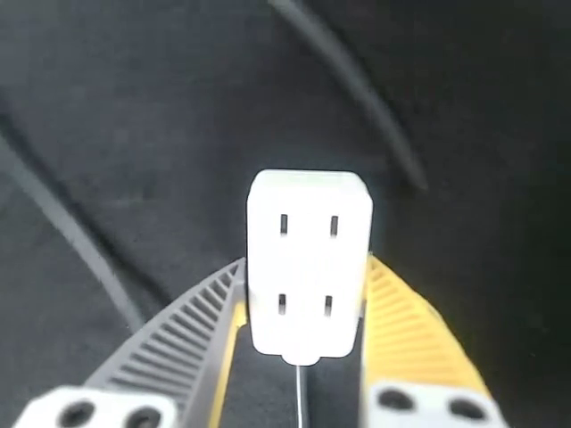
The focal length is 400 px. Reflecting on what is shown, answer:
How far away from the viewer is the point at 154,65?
0.11 m

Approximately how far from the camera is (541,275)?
0.12 meters

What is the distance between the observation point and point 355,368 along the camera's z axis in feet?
0.44

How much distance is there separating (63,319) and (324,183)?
0.10m

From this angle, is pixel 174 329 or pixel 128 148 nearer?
pixel 174 329

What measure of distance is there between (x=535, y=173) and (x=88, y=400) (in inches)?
4.78

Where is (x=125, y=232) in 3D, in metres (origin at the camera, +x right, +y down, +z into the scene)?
(-0.046, 0.007, 0.126)

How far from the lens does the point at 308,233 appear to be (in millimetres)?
101

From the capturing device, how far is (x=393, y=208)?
11.9 cm

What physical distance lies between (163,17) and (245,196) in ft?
0.17

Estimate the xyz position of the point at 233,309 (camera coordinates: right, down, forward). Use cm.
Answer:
(-1.1, 2.6, 10.6)

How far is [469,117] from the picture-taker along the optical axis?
0.362ft

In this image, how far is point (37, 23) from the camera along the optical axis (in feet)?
0.36

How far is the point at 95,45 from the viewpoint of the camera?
0.11m

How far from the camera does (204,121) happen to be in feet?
0.38

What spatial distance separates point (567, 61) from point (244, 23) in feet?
0.28

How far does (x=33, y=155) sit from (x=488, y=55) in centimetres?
13.0

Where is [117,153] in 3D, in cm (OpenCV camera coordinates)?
(-4.6, -1.6, 11.9)

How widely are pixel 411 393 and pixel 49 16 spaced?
12.5 cm

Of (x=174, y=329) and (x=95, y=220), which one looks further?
(x=95, y=220)
